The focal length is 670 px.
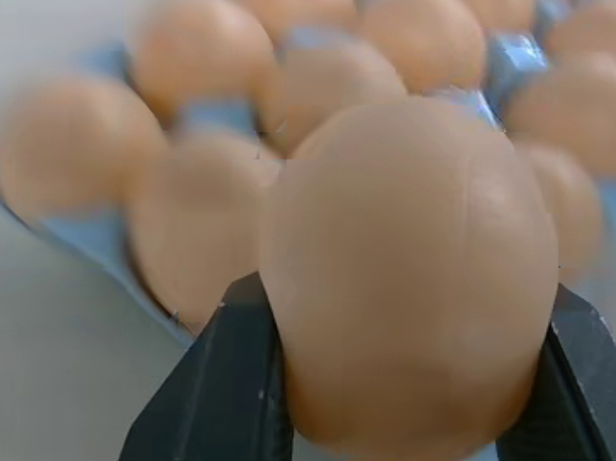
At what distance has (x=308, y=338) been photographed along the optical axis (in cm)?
7.0

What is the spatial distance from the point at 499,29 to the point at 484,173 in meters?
0.17

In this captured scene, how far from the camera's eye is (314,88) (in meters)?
0.17

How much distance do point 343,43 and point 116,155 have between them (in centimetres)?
6.4

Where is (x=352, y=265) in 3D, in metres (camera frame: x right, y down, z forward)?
(0.004, 0.004, 0.067)

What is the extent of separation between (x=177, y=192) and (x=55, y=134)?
0.03 metres

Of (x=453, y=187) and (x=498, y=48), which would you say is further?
(x=498, y=48)

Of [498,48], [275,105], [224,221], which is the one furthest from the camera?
[498,48]

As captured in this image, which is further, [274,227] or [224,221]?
[224,221]

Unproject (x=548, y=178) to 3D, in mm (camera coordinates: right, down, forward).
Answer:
(54, -12, 149)

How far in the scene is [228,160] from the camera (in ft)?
0.46

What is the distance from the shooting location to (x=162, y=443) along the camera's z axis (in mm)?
62

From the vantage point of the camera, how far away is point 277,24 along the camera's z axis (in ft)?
0.69

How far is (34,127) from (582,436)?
0.13 meters

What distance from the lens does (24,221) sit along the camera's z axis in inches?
5.95

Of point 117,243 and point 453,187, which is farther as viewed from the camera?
point 117,243

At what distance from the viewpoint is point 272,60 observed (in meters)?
0.18

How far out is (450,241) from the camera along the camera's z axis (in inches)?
2.61

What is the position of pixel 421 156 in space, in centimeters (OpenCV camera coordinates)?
(1.2, -0.8, 7.0)

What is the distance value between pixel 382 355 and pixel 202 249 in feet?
0.24

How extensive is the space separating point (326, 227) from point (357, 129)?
0.040ft

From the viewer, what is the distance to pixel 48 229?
0.484 ft

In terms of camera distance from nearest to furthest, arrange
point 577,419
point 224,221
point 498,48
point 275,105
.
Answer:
1. point 577,419
2. point 224,221
3. point 275,105
4. point 498,48
